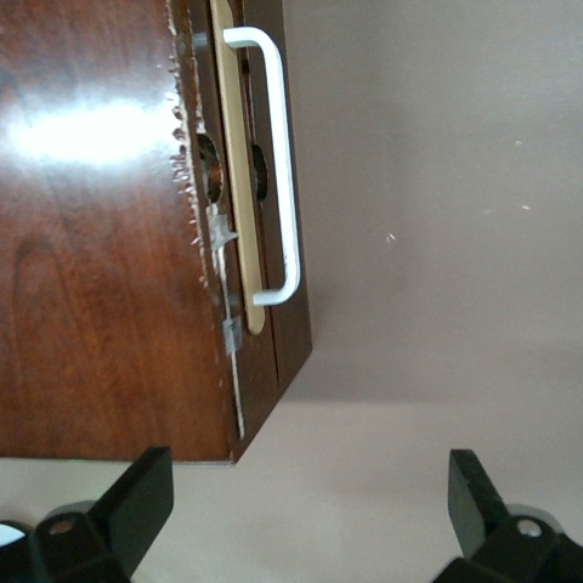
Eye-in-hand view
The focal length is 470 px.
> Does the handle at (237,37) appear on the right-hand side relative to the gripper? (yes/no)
no
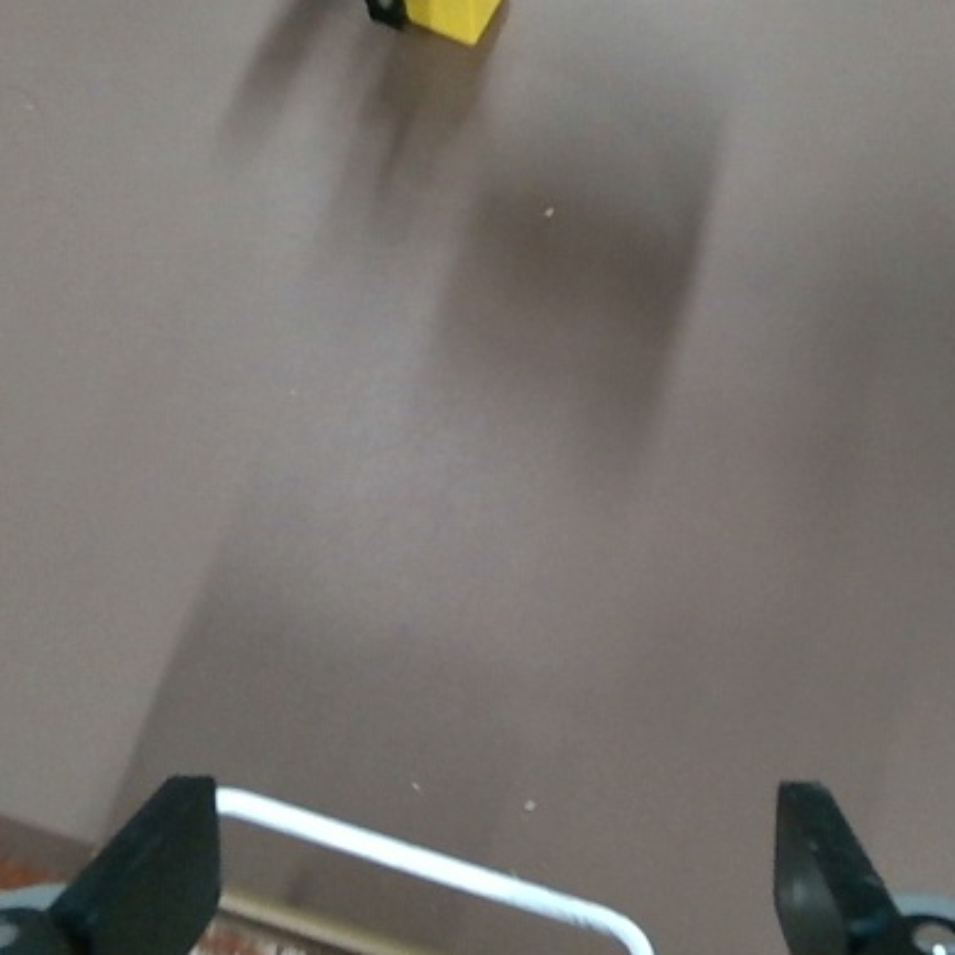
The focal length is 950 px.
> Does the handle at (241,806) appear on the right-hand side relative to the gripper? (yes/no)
no
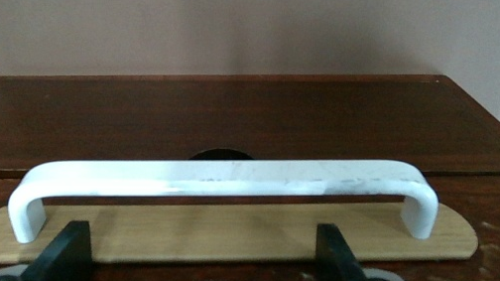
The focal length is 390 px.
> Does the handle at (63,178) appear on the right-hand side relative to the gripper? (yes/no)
no
